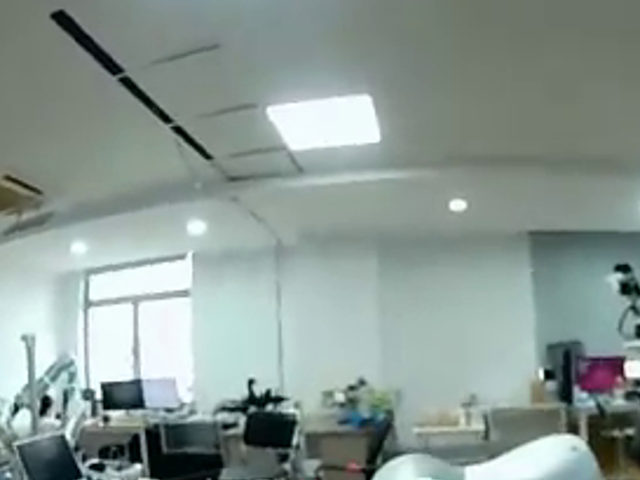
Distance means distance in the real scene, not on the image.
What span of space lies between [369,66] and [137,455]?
4231mm

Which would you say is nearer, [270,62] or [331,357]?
[270,62]

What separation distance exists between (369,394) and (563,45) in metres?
2.730

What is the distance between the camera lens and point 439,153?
11.250 ft

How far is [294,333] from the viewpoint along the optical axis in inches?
197.61

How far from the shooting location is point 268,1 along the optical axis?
6.228 ft

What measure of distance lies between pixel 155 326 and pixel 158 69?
153.13 inches

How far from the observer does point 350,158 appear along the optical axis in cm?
351.5

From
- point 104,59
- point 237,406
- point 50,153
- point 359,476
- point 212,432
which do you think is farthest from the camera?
point 212,432

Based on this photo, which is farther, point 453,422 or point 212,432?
point 212,432

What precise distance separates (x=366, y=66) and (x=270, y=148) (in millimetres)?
1092

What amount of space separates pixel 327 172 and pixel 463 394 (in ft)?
8.505

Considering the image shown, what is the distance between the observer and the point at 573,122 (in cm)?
281.9

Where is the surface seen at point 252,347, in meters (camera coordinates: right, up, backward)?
(-0.725, -1.083, -5.082)

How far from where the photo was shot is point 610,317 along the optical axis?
14.824 feet

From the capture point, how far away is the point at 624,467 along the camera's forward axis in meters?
3.409

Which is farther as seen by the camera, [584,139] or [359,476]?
[584,139]

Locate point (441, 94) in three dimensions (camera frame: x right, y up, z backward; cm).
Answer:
(63.4, 83.4, -267.0)

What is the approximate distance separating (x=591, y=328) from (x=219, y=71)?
430.4 centimetres

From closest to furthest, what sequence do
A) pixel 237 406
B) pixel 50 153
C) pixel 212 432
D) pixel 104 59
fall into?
pixel 104 59 < pixel 50 153 < pixel 237 406 < pixel 212 432

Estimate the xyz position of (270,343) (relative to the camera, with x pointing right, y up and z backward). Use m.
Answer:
(-0.521, -1.033, -5.051)

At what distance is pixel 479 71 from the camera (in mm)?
2396

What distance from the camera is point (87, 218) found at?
398.6 centimetres
